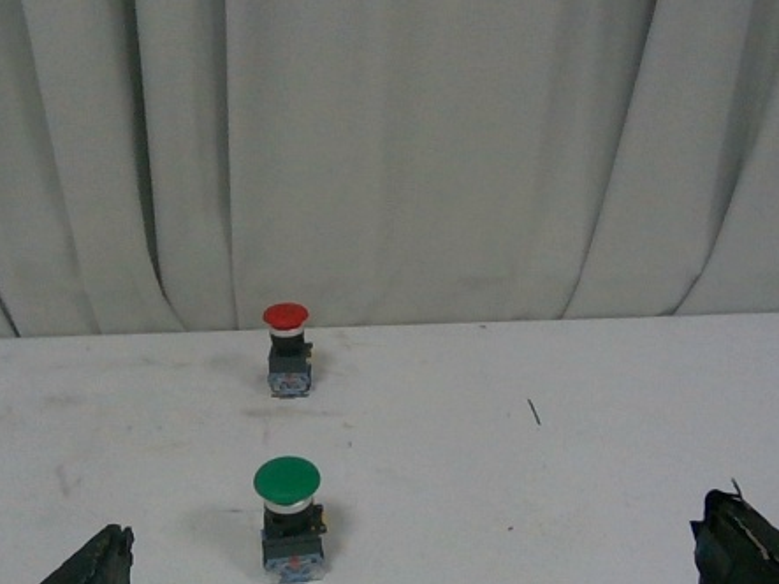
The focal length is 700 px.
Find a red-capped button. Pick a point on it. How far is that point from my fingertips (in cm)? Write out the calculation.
Where the fingertips would meet: pixel (387, 528), depth ≈ 10.0 cm
Red-capped button: pixel (285, 317), depth ≈ 59.0 cm
Forward = object depth − fingertip depth = 59.0 − 10.0 = 49.0 cm
Right of the fingertips ≈ -4.7 cm
Down from the fingertips ≈ -6.7 cm
Distance = √(forward² + right² + down²) = √(49.0² + (-4.7)² + (-6.7)²) = 49.7 cm
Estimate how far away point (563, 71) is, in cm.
57.4
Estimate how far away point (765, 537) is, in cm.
8.7
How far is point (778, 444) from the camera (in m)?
0.54
